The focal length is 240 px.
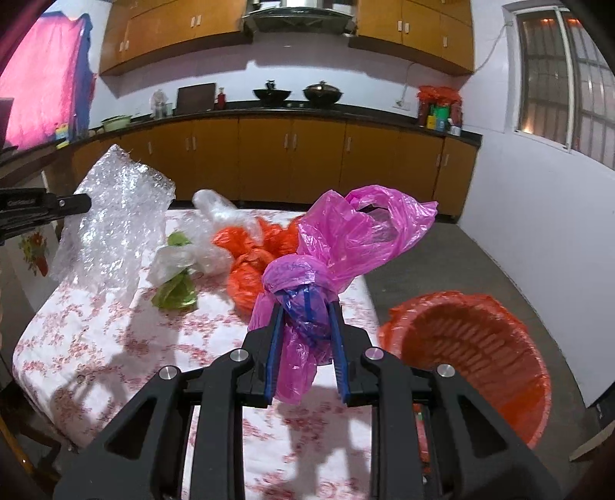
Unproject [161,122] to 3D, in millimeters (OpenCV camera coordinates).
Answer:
(-1134, -997, 1381)

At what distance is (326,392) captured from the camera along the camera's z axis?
0.659 feet

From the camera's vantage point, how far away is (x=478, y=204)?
155.3cm

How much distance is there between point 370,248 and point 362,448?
0.176 m

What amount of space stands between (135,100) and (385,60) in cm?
256.7

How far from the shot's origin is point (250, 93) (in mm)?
1756

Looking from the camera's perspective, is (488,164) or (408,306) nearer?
(408,306)

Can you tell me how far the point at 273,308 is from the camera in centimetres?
11.0

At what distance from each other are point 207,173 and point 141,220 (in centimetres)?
165.7

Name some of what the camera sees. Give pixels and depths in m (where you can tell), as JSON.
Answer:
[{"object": "orange-lined basket", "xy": [473, 354], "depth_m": 0.316}, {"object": "white wall", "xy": [538, 231]}, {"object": "clear bag", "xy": [215, 223]}, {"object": "knotted pink plastic bag", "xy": [346, 242], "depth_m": 0.119}]

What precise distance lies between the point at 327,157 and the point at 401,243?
63.93 inches

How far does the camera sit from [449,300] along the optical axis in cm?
31.3

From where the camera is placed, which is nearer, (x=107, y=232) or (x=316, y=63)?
(x=107, y=232)

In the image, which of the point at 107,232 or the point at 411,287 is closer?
the point at 107,232

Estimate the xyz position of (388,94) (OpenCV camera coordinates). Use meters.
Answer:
(0.756, -1.452, 1.754)

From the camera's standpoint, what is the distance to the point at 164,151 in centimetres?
150.4

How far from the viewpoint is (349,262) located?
0.119 meters

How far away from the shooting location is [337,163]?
161.4cm
